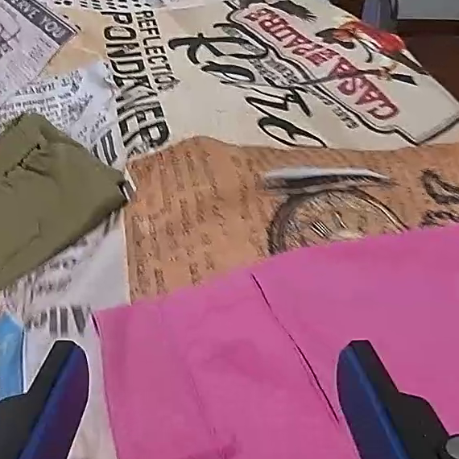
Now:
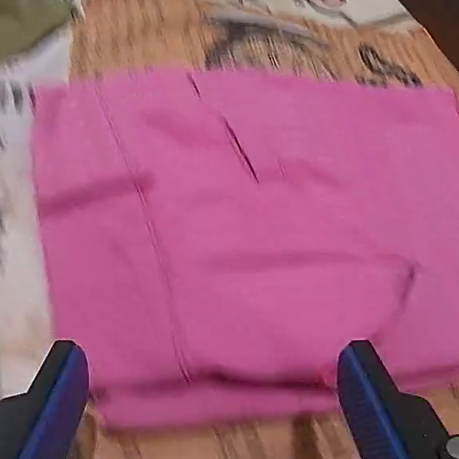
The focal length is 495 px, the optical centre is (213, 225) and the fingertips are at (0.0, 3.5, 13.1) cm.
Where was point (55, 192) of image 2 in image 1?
out of view
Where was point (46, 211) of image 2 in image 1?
out of view
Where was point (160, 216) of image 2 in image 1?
out of view
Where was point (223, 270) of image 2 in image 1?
out of view
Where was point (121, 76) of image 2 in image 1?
[184, 283]
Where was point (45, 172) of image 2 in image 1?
[125, 432]
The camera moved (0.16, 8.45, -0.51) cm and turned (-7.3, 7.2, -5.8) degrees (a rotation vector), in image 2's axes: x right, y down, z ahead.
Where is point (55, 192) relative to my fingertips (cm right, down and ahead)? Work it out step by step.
Match in image 1: out of view, so can't triangulate
Depth ≈ 19.9 cm
Right of the camera ≈ -6.6 cm
Down from the camera ≈ -1.4 cm
Offset = (right, down, depth) - fingertips = (-6.6, -1.4, 19.9) - (0.0, 3.5, 13.1) = (-6.6, -4.9, 6.8) cm
Between the fingers? no
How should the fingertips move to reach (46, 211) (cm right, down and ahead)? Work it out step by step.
Match in image 1: out of view, so can't triangulate
Depth ≈ 19.5 cm
Right of the camera ≈ -6.8 cm
Down from the camera ≈ -0.6 cm
Offset = (right, down, depth) - fingertips = (-6.8, -0.6, 19.5) - (0.0, 3.5, 13.1) = (-6.8, -4.1, 6.4) cm
Between the fingers? no
